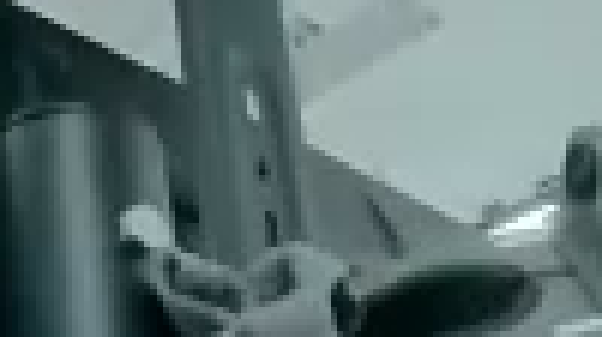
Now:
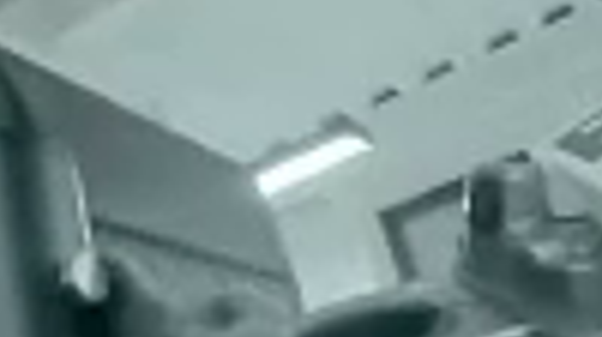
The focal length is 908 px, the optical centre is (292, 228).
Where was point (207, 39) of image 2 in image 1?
[435, 109]
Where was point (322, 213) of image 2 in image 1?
hidden
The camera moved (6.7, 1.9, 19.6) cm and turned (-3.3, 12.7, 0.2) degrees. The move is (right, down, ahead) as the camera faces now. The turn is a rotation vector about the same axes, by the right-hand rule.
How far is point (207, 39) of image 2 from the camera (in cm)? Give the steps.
In image 1: (435, 109)
Lens distortion: small
Corrected for the turn = (435, 109) rotated by (3.3, -12.7, -0.2) degrees = (232, 56)
Disparity in x = 232 − 207 = 25 px
Pixels from centre = 232 − 292 = -60 px
Depth = (focal length × move right − pixels from centre × move ahead) / disparity = (908 × 6.7 − (-60) × 19.6) / 25 = (6083.6 − (-1176)) / 25 = 7259.6 / 25 = 290.4 cm
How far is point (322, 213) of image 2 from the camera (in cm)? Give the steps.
In image 1: hidden, so can't triangulate
Depth ≈ 396.6 cm
